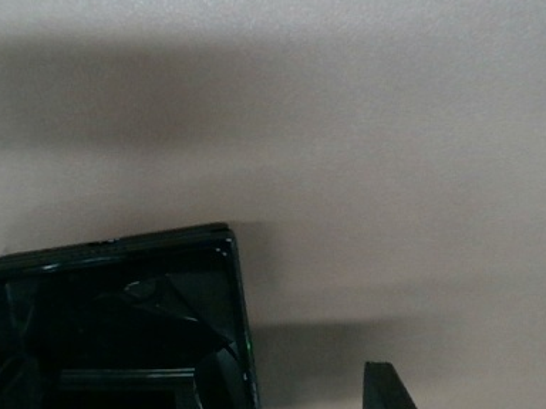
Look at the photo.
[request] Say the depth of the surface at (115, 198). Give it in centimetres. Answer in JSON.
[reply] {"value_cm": 14.7}
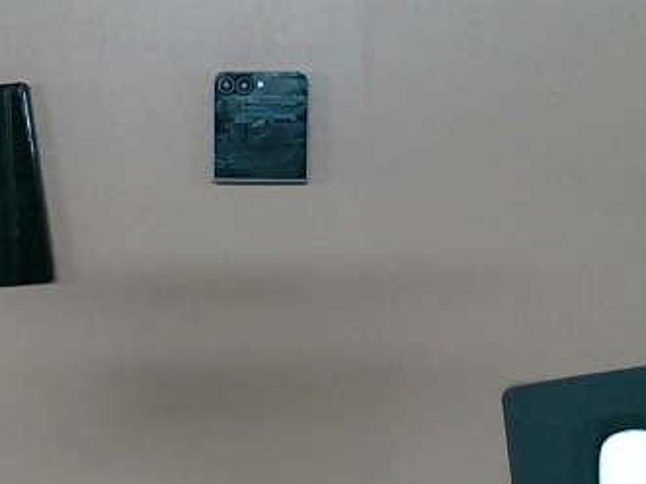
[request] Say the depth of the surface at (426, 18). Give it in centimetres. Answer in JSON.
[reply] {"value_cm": 56.8}
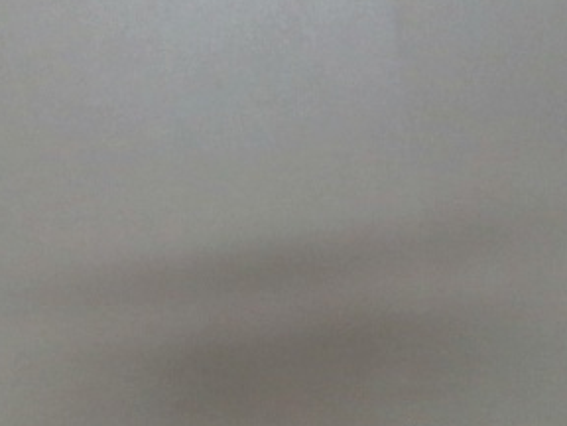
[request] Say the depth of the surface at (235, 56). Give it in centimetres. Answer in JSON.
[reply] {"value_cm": 54.7}
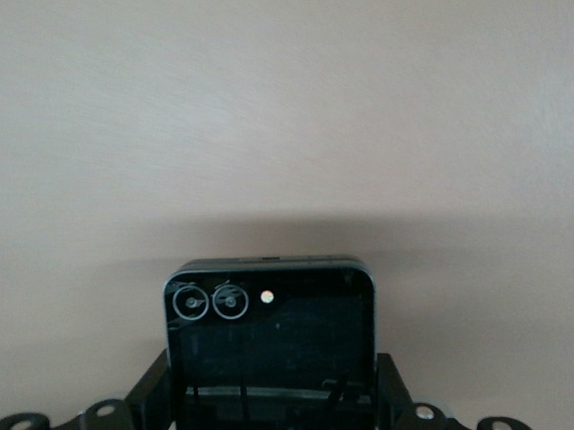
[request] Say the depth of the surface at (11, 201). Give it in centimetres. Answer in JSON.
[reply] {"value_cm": 18.6}
